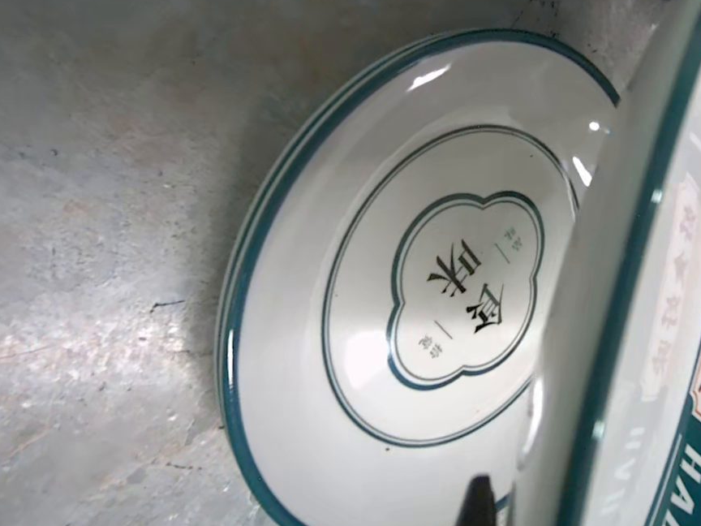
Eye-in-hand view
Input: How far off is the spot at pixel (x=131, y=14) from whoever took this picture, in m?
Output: Depth: 0.162 meters.
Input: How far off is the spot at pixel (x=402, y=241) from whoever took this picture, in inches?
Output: I'd estimate 8.3 inches.
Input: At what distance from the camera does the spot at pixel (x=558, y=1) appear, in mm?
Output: Depth: 217 millimeters.
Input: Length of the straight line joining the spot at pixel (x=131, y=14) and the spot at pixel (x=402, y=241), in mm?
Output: ~106 millimeters
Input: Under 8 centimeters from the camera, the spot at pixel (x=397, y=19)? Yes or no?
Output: no
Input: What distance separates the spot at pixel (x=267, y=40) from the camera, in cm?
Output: I'd say 17.7 centimeters.
